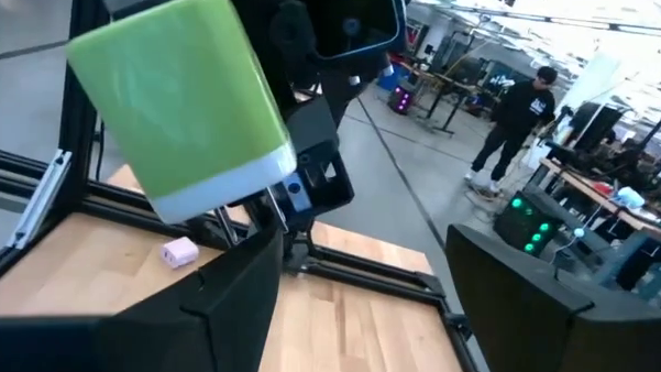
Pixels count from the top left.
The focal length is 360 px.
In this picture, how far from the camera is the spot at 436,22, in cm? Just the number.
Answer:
555.1
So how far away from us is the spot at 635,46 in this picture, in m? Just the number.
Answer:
4.499
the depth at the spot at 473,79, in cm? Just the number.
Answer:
552.7
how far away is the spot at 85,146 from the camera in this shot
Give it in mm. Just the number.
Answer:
563
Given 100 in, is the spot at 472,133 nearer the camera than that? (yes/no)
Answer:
No
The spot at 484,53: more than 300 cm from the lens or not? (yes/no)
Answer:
Yes
